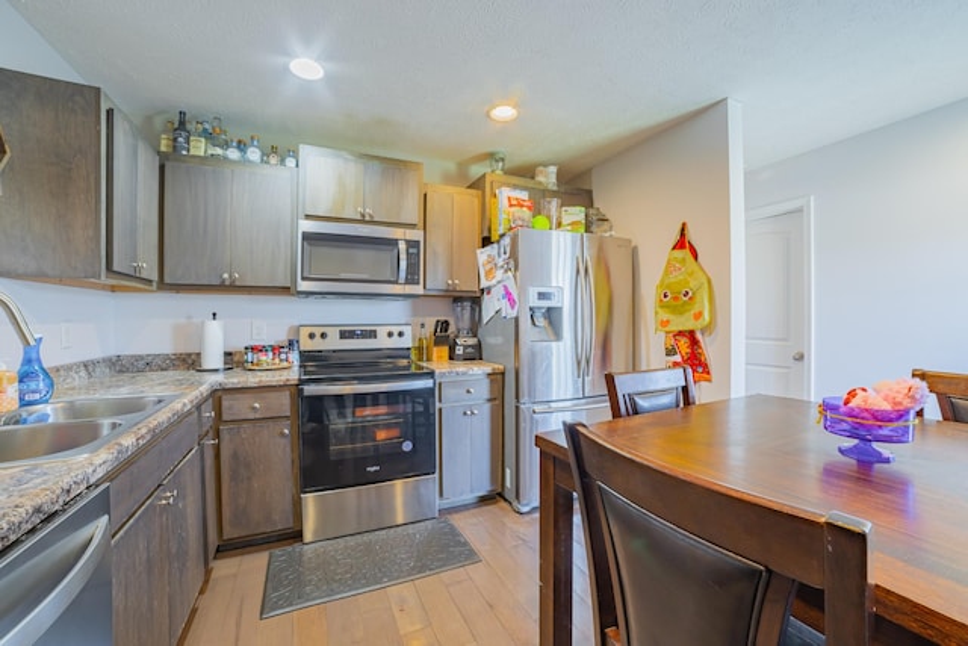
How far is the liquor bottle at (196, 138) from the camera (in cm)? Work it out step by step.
Endpoints: (198, 121), (197, 156)
Actual size ≈ 19.4 cm
Apparent size = √((198 - 197)² + (156 - 121)²) = 35 px
Focal length ≈ 400 px
Distance = focal length · actual size / apparent size = 400 · 19.4 / 35 = 221.7 cm
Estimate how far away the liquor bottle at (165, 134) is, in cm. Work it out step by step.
Endpoints: (168, 120), (165, 152)
Actual size ≈ 18.1 cm
Apparent size = √((168 - 165)² + (152 - 120)²) = 32 px
Distance = focal length · actual size / apparent size = 400 · 18.1 / 32 = 226.3 cm
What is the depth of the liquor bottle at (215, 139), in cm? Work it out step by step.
Endpoints: (214, 116), (218, 156)
Actual size ≈ 23.1 cm
Apparent size = √((218 - 214)² + (156 - 116)²) = 40 px
Distance = focal length · actual size / apparent size = 400 · 23.1 / 40 = 231.0 cm
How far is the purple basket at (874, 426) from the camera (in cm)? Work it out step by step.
Endpoints: (820, 422), (914, 437)
Actual size ≈ 22.4 cm
Apparent size = √((914 - 820)² + (437 - 422)²) = 95 px
Distance = focal length · actual size / apparent size = 400 · 22.4 / 95 = 94.3 cm
